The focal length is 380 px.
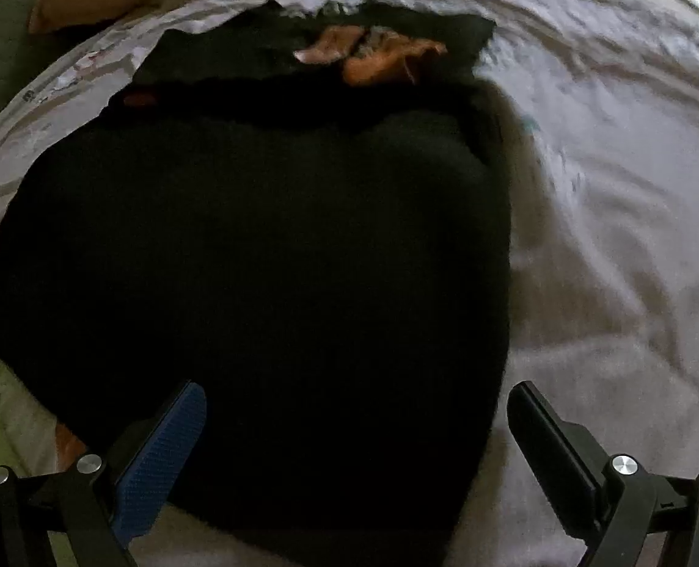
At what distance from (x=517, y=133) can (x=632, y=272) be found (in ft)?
0.325

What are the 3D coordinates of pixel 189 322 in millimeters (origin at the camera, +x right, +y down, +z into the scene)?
(-69, 17, 150)

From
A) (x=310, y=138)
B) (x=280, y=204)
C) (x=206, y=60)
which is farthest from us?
(x=206, y=60)

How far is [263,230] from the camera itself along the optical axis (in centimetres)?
17.4

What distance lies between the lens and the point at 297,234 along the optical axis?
17.0 centimetres

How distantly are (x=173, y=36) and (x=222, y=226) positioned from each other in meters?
0.374

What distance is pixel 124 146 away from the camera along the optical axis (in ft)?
0.817

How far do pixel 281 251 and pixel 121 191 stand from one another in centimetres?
13.9

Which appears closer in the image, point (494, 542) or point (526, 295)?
point (494, 542)

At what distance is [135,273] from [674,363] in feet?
0.843

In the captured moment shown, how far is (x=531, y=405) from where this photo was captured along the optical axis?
0.305 ft

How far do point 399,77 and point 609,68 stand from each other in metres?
0.217

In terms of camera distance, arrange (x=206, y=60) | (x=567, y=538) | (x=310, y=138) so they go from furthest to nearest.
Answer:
(x=206, y=60)
(x=310, y=138)
(x=567, y=538)

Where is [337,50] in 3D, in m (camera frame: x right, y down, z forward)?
(-0.011, -0.204, 0.283)

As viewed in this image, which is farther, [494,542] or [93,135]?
[93,135]

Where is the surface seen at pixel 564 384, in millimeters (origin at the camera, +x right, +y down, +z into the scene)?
(81, 38, 121)

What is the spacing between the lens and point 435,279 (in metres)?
0.148

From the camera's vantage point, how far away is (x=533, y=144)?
0.568 ft

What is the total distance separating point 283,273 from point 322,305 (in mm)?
24

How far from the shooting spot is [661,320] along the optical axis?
12.4 cm

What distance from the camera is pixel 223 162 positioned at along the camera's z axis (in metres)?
0.213

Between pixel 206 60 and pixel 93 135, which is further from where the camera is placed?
pixel 206 60

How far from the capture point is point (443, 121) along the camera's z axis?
0.702 ft
